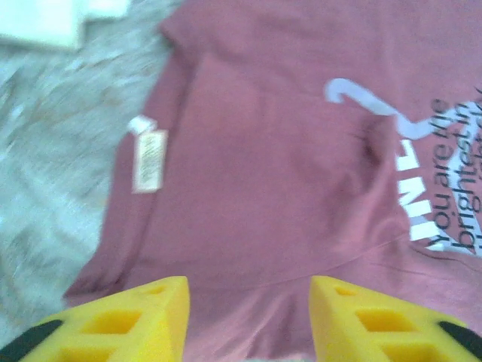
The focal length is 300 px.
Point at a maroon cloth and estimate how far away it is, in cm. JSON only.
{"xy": [297, 107], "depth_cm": 22.8}
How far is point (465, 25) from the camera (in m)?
0.264
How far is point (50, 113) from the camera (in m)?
0.203
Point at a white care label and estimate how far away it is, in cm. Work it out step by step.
Location: (151, 142)
Edges: (145, 192), (152, 131)
Span in the image = sqrt((152 - 145)^2 + (192 - 131)^2) = 61 px
Actual span ≈ 4.3 cm
Depth = focal length * actual span / span in the image = 300 * 4.3 / 61 = 21.1 cm
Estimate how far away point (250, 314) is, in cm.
19.7
